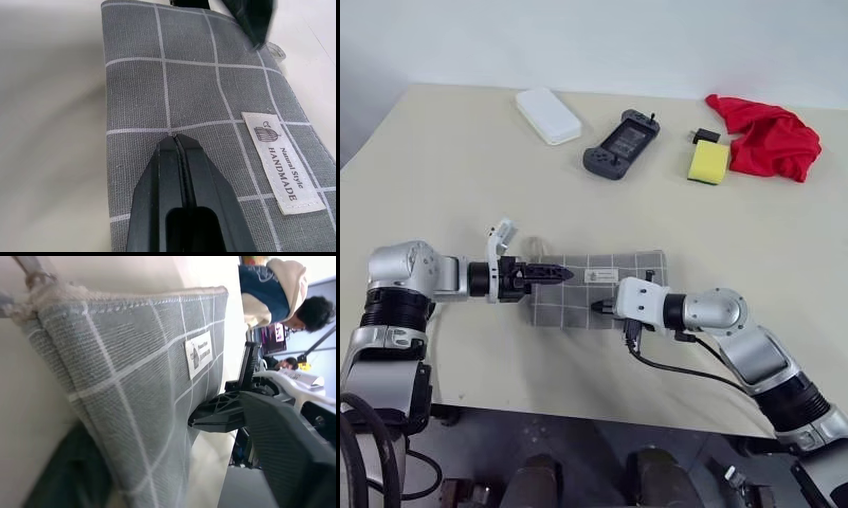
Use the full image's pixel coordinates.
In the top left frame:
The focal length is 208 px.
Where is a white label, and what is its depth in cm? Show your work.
Pixel: (276, 160)
Opposite edges: (251, 112), (305, 213)
Size in the image = √((305 - 251)² + (213 - 112)²) = 115 px
Real size ≈ 5.5 cm
Distance from the camera = focal length · real size / size in the image = 208 · 5.5 / 115 = 9.9 cm
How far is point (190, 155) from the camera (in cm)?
7.3
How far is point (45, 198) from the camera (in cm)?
9.6
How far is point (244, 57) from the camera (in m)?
0.139
